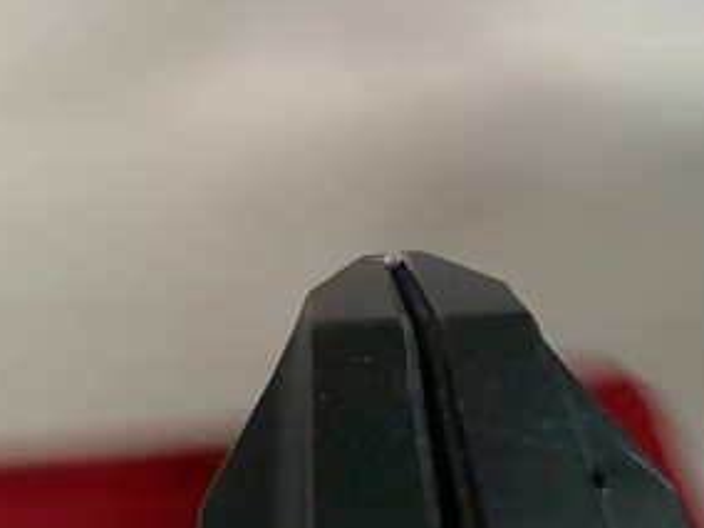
I need the actual distance from pixel (323, 405) to pixel (524, 345), not the on-screen one. Roughly is fine.
About 17 millimetres.
Please tell me the depth of pixel (323, 405) as seen from the camera. Roughly is fine.
About 68 millimetres.
I want to know how far pixel (524, 345) is from the camera. Roughly is fine.
About 74 millimetres.
I'd like the distance from the camera to pixel (308, 333). Roughly is fine.
About 76 millimetres.
